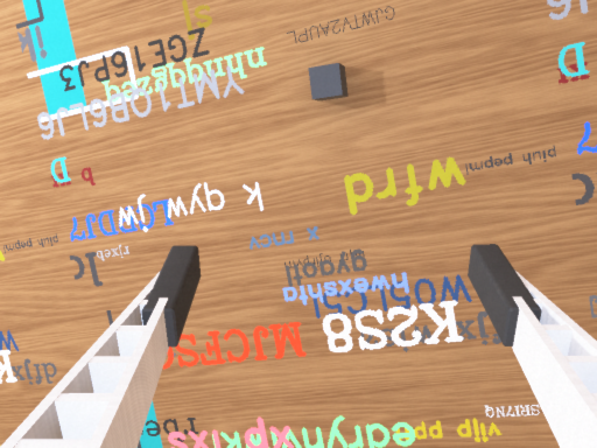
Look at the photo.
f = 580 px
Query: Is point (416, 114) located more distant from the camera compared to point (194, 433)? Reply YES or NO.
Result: NO
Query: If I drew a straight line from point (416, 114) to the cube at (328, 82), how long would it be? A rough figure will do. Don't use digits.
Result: six centimetres
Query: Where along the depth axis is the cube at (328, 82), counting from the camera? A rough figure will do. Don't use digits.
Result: thirty-nine centimetres
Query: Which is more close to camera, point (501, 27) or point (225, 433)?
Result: point (501, 27)
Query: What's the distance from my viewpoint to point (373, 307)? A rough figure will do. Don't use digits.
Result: forty-two centimetres
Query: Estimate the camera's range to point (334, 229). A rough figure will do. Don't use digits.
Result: forty-two centimetres
